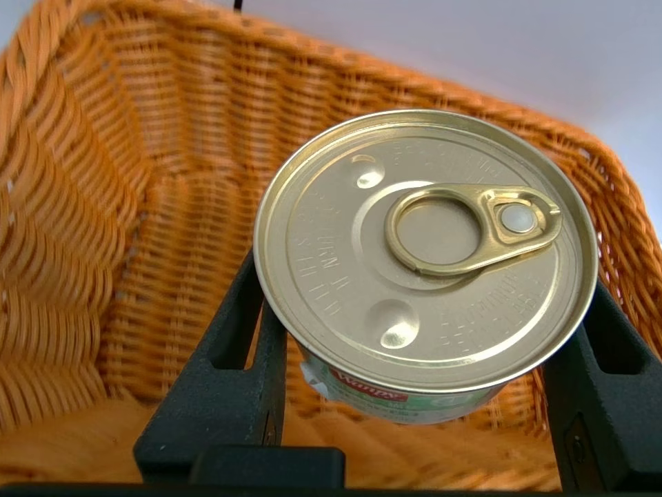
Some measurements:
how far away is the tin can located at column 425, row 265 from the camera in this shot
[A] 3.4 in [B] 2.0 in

A

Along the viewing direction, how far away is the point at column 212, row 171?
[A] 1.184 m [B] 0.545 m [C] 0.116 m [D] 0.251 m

D

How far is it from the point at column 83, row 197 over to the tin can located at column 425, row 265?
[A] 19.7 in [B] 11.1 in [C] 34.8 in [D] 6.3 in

D

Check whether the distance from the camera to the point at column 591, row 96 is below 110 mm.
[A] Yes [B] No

B

